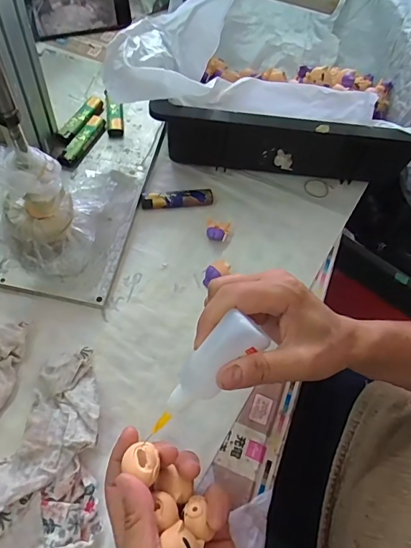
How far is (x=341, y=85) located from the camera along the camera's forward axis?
550 mm

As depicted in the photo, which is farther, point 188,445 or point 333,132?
point 333,132

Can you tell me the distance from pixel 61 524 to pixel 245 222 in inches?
12.93

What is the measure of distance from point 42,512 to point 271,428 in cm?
19.4

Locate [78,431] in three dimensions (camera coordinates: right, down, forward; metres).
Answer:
(-0.102, 0.126, 0.342)

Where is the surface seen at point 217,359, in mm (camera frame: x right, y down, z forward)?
(8, 56, 285)

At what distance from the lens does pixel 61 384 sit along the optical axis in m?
0.367

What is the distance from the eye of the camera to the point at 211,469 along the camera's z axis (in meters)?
0.357

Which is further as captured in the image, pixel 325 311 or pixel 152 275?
pixel 152 275

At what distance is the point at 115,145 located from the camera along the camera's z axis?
508mm

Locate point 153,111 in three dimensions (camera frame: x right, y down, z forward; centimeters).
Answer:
(-5.3, -16.5, 42.7)

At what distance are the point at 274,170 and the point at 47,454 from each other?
14.99 inches

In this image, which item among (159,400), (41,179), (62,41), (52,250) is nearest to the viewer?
(41,179)

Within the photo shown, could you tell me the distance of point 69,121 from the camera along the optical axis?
0.507 m

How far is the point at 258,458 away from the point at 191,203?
26.8 cm

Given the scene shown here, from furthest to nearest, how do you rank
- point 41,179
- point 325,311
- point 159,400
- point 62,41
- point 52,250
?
point 62,41 > point 52,250 > point 159,400 > point 41,179 > point 325,311

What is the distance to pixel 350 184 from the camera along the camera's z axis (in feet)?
1.676

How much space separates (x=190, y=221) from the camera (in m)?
0.471

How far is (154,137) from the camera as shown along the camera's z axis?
51.8cm

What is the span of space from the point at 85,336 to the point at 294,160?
30.1 centimetres

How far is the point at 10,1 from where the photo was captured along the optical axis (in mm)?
356

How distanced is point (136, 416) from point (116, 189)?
244mm

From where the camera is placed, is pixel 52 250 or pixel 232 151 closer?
pixel 52 250
